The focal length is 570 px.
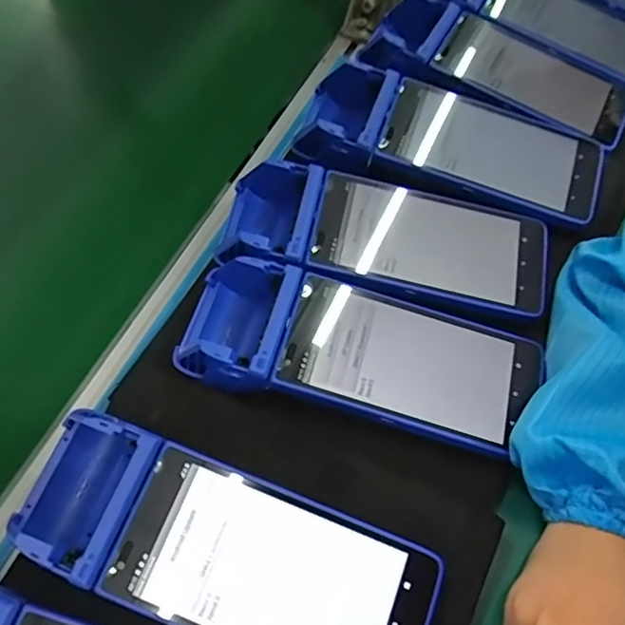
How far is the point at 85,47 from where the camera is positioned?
74.2cm

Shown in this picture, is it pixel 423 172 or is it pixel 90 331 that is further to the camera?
pixel 90 331

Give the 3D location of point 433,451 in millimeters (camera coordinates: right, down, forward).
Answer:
(73, 84, 345)

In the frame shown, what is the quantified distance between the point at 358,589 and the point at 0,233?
2.588 ft

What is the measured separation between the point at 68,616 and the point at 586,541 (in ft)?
0.877

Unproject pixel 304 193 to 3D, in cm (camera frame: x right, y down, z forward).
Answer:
(-0.6, -8.4, 40.4)

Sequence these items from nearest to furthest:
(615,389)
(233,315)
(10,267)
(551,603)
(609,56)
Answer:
(551,603), (615,389), (233,315), (609,56), (10,267)

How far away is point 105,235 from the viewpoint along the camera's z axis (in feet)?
2.837

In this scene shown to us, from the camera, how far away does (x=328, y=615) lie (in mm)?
291

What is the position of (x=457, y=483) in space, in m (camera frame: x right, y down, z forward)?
(0.085, 0.101, 0.335)

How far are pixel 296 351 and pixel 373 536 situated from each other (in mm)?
112

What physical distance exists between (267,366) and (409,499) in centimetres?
11.4

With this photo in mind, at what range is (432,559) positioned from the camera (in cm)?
30.0

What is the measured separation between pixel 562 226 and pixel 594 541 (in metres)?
0.219

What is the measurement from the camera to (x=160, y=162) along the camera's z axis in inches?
31.48

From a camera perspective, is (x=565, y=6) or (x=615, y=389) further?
(x=565, y=6)

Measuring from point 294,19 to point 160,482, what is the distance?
1.644 ft

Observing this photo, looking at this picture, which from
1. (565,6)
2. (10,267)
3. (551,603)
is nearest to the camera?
(551,603)

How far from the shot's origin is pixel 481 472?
0.341 meters

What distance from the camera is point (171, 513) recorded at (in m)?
0.299

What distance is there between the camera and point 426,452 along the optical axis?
34.5 centimetres

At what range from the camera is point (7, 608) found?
10.96 inches

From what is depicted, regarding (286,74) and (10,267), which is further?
(10,267)
